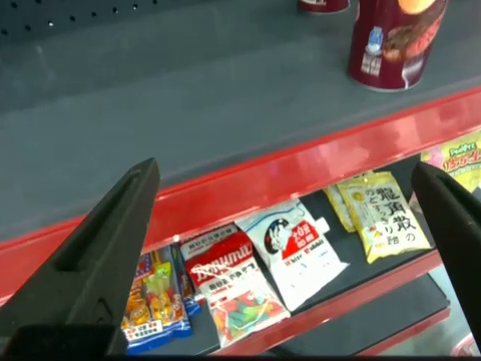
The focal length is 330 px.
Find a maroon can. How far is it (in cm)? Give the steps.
Location: (398, 24)
Edge pixels: (352, 35), (430, 48)
Size in the image = √((430 − 352)² + (48 − 35)²) = 79 px
Actual size ≈ 6.0 cm
Distance = focal length × actual size / size in the image = 330 × 6.0 / 79 = 25.1 cm
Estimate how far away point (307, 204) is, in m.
0.707
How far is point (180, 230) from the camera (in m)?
0.237
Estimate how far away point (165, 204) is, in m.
0.226
